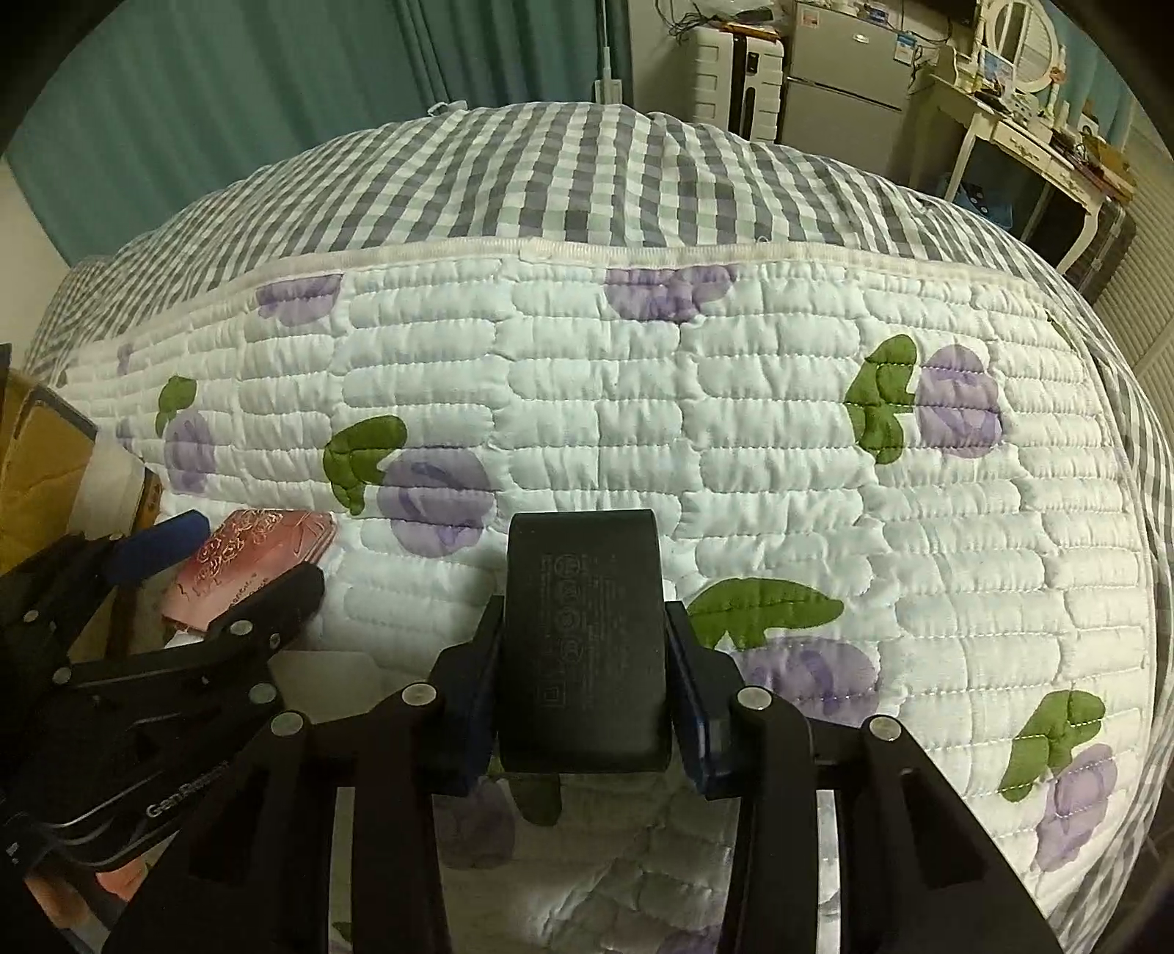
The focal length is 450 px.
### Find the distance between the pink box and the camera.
13.8cm.

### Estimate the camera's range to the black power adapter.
9.7cm.

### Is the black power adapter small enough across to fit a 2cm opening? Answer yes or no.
No.

